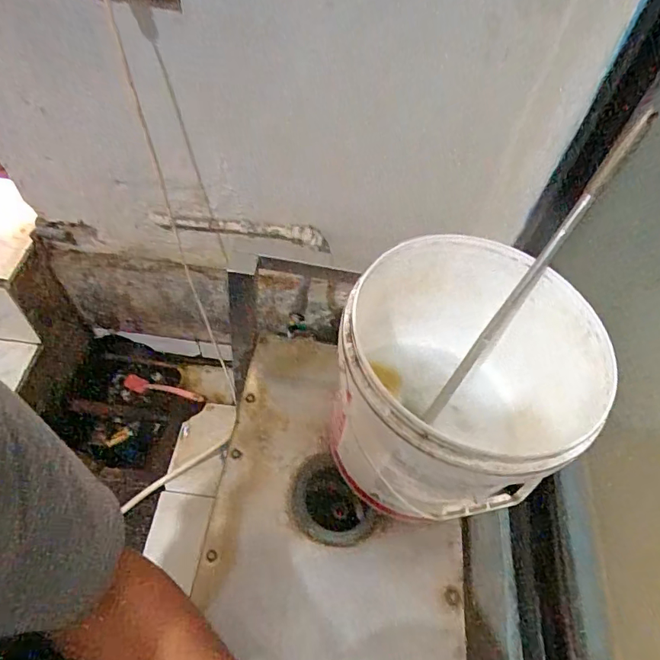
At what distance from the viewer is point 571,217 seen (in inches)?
23.62

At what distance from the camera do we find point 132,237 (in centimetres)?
119.9

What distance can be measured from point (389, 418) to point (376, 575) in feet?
1.026

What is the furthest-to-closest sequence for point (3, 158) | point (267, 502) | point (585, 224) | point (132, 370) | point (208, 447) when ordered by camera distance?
point (132, 370)
point (208, 447)
point (3, 158)
point (267, 502)
point (585, 224)

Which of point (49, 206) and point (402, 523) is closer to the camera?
point (402, 523)

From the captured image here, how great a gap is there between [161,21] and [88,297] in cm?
82.3

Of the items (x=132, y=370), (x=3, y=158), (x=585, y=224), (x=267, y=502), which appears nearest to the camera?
(x=585, y=224)

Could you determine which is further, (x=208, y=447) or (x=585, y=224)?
(x=208, y=447)

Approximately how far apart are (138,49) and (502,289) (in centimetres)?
76.9

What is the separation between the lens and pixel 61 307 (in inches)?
54.74

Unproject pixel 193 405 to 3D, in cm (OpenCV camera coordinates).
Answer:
(-44.8, 24.6, 158.7)

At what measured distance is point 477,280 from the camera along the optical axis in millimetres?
712

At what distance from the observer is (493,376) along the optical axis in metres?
0.711

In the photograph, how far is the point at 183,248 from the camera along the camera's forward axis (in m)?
1.204

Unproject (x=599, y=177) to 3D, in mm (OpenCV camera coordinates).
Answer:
(320, -181, 575)

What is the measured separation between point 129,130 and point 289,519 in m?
0.783

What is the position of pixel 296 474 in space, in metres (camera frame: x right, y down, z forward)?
(-0.051, 0.221, 0.742)

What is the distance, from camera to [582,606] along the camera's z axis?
23.20 inches

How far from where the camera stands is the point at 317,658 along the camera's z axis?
24.48 inches

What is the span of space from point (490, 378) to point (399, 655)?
38.9cm

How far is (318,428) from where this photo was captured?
792 millimetres

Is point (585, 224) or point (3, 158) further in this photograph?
point (3, 158)

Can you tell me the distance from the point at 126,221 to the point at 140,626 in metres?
0.965
